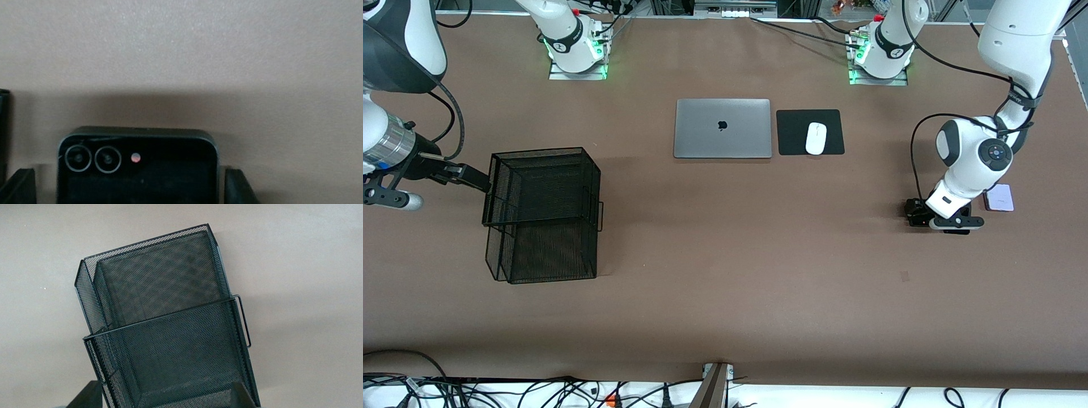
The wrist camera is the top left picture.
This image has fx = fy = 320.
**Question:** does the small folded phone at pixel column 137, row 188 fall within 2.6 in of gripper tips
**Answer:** yes

